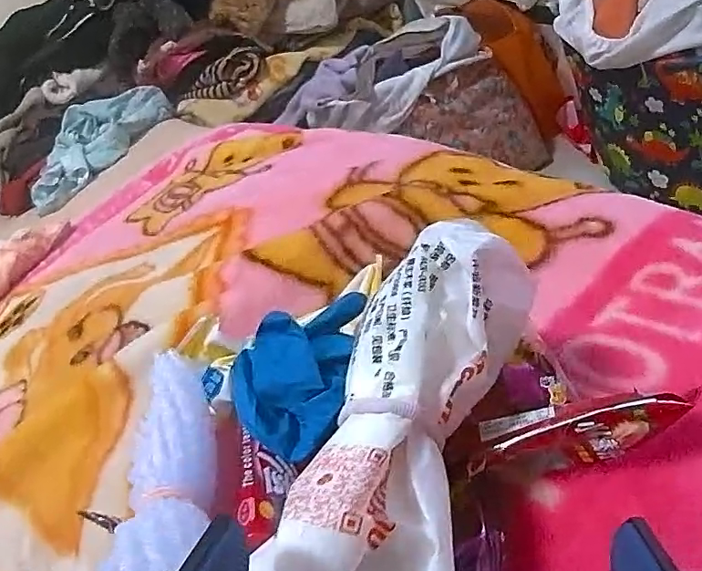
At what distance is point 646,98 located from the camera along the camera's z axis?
92.4 cm

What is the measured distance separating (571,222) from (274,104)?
1.371 meters

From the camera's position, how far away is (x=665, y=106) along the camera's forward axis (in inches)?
35.42

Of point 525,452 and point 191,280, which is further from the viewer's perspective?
point 191,280

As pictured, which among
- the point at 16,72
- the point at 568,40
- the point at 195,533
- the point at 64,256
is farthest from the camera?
the point at 16,72

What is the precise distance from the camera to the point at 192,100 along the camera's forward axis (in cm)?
151.0

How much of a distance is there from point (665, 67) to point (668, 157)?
8.02 inches

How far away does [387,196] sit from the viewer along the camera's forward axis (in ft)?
1.153

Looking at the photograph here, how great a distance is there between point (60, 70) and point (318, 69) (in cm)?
78.0

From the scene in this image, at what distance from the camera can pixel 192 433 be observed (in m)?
0.194

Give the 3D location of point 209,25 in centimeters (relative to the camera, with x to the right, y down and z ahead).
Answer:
(-43.1, -77.2, 148.6)

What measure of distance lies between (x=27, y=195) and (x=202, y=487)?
1393 millimetres

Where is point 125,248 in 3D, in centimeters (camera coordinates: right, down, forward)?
(-24.3, -4.6, 57.0)

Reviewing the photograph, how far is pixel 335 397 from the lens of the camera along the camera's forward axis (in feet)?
0.651

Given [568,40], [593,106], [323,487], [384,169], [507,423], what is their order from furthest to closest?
[593,106] > [568,40] > [384,169] > [507,423] > [323,487]

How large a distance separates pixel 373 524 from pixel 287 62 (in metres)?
1.622

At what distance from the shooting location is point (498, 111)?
1.330 meters

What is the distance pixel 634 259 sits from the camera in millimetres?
253

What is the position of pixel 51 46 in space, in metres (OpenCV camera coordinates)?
(-0.927, -0.761, 1.426)

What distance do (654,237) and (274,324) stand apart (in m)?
0.195

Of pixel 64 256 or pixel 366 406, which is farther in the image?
pixel 64 256

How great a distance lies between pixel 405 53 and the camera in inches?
51.20
